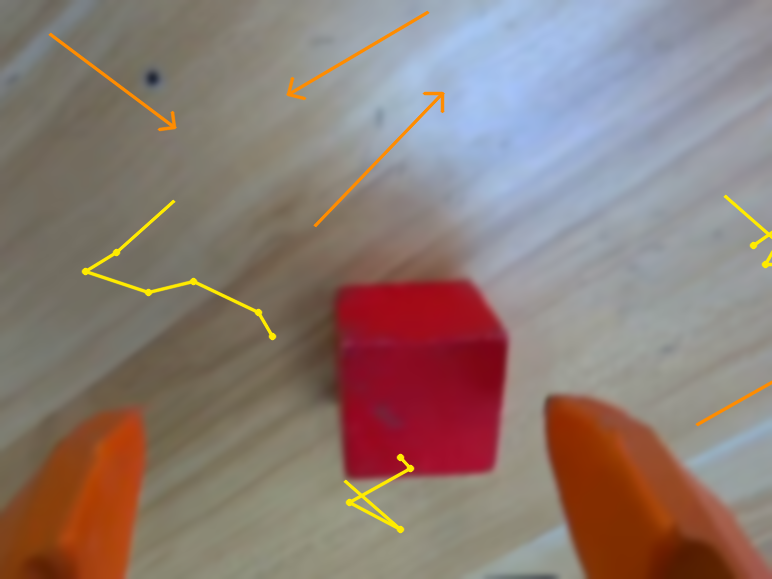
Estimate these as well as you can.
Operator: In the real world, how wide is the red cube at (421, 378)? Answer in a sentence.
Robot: That'd be about 4.1 cm.
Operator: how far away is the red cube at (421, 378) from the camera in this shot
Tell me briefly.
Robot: Somewhere near 16.6 cm.
